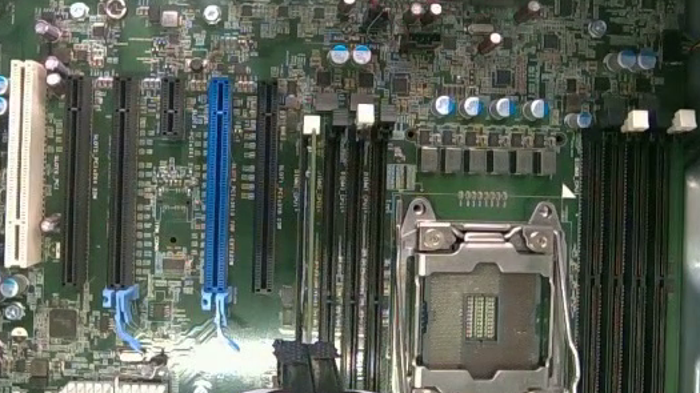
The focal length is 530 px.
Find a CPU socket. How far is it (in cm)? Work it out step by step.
Location: (480, 303)
Edges: (393, 312), (569, 319)
Span in pixels = √((569 − 393)² + (319 − 312)²) = 176 px
Real span ≈ 7.9 cm
Distance = focal length × real span / span in pixels = 530 × 7.9 / 176 = 23.8 cm
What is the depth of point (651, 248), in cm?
23.1
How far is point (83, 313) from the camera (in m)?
0.231
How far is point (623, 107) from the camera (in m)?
0.226
